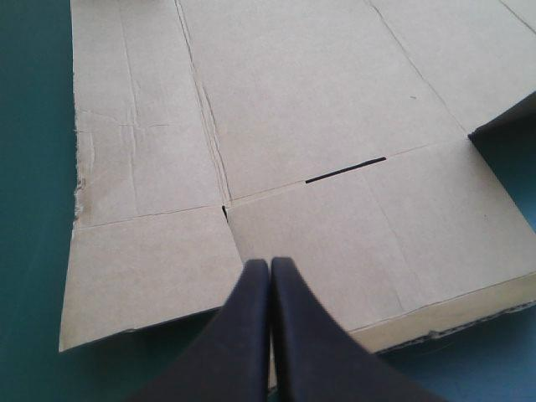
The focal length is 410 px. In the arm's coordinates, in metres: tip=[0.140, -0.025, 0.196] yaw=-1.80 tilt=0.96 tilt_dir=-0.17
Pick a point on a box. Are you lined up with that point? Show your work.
Box: pixel (318, 110)
Spot straight below the gripper: (291, 371)
Gap right in the picture ≈ 0.033 m
Gap up in the picture ≈ 0.188 m
Picture right, in the arm's axes = (cos(yaw), sin(yaw)) = (cos(-1.80), sin(-1.80)) = (-0.227, -0.974)
Picture up, in the arm's axes = (-sin(yaw), cos(yaw)) = (0.974, -0.227)
Move = gap right × picture right + gap up × picture up = 0.033 × (-0.227, -0.974) + 0.188 × (0.974, -0.227) = (0.176, -0.075) m
Goal = tip + move = (0.140, -0.025) + (0.176, -0.075) = (0.316, -0.100) m
Distance to move = √(0.176² + (-0.075)²) = 0.191 m
Lined up (within 0.02 m)? 0.191 ≥ 0.02, so no
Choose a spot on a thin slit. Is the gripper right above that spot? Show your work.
Thin slit: pixel (345, 170)
Spot straight below the gripper: (291, 371)
Gap right in the picture ≈ 0.047 m
Gap up in the picture ≈ 0.130 m
Picture right, in the arm's axes = (cos(yaw), sin(yaw)) = (cos(-1.80), sin(-1.80)) = (-0.227, -0.974)
Picture up, in the arm's axes = (-sin(yaw), cos(yaw)) = (0.974, -0.227)
Move = gap right × picture right + gap up × picture up = 0.047 × (-0.227, -0.974) + 0.130 × (0.974, -0.227) = (0.116, -0.075) m
Goal = tip + move = (0.140, -0.025) + (0.116, -0.075) = (0.256, -0.100) m
Distance to move = √(0.116² + (-0.075)²) = 0.138 m
Lined up (within 0.02 m)? 0.138 ≥ 0.02, so no
